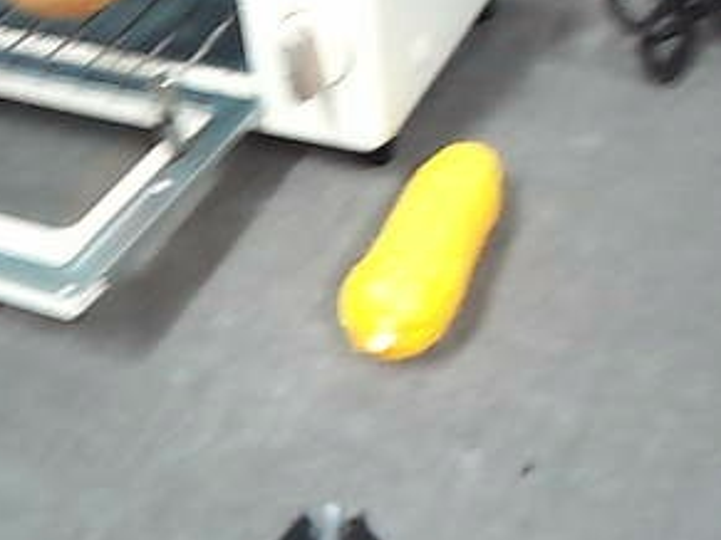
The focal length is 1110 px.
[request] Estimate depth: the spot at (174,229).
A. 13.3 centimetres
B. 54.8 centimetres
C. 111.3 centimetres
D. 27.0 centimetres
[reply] B.
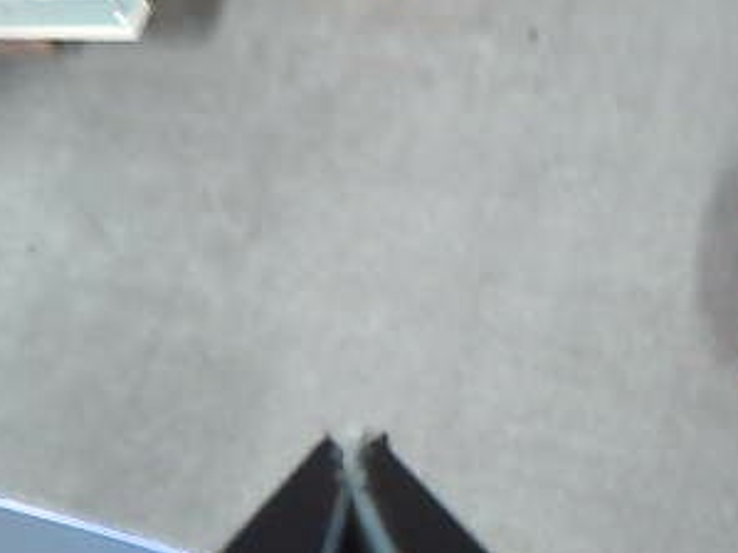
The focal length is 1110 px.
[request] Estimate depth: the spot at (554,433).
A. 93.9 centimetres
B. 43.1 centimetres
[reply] B.
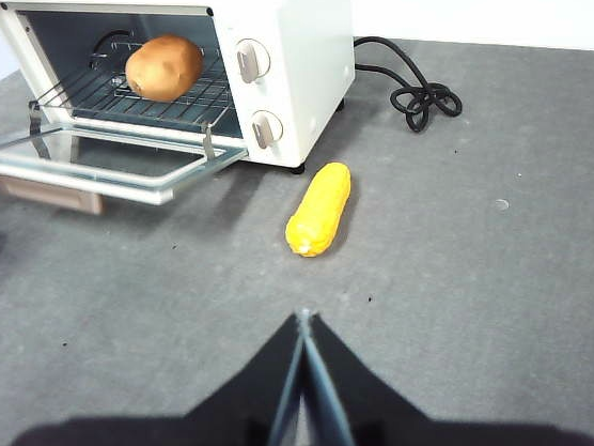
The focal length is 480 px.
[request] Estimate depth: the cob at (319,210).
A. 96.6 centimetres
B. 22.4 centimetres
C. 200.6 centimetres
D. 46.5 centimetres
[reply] D.
